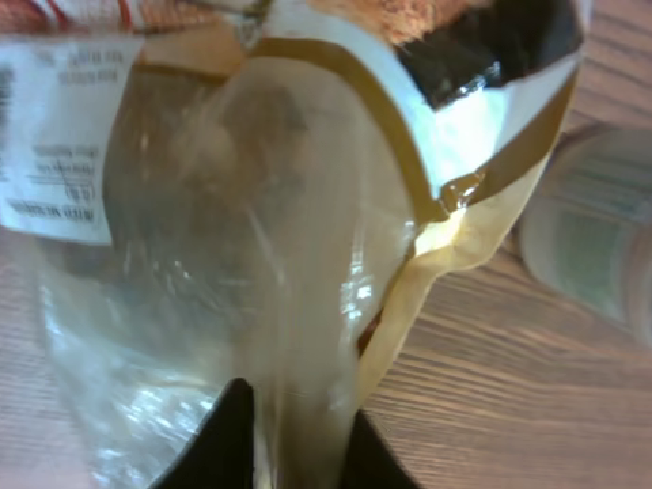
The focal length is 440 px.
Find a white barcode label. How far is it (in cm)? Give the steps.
Location: (44, 88)
Edges: (31, 233), (55, 41)
Apparent size = sqrt((55 - 31)^2 + (233 - 41)^2) = 193 px
True size: about 5.6 cm
Distance = focal length * true size / apparent size = 440 * 5.6 / 193 = 12.8 cm
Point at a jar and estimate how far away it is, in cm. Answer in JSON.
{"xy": [629, 223], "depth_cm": 12.8}
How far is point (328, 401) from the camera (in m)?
0.080
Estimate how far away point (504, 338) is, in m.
0.192
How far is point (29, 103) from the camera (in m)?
0.122
